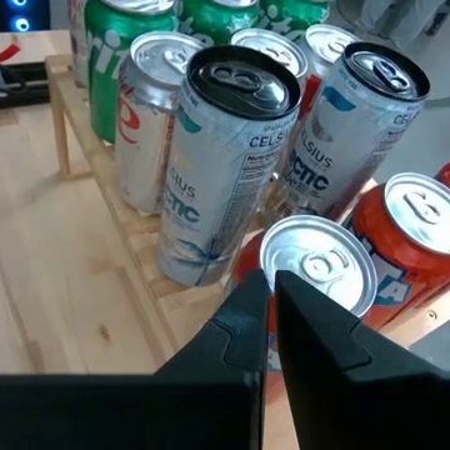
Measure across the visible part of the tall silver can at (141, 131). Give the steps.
Physical size ≈ 12.2 cm
Edge pixels: (124, 199), (168, 32)
Size in pixels = sqrt((168 - 124)^2 + (199 - 32)^2) = 173 px
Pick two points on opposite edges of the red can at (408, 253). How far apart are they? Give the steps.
Physical size ≈ 6.5 cm
Edge pixels: (370, 192), (433, 292)
Size in pixels = sqrt((433 - 370)^2 + (292 - 192)^2) = 118 px
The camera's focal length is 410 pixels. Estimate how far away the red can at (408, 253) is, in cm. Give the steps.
Depth = focal length * physical size / size in pixels = 410 * 6.5 / 118 = 22.6 cm
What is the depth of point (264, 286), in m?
0.092
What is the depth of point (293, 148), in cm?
28.0
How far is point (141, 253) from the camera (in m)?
0.297
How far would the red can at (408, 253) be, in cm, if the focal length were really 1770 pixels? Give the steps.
Depth = focal length * physical size / size in pixels = 1770 * 6.5 / 118 = 97.5 cm
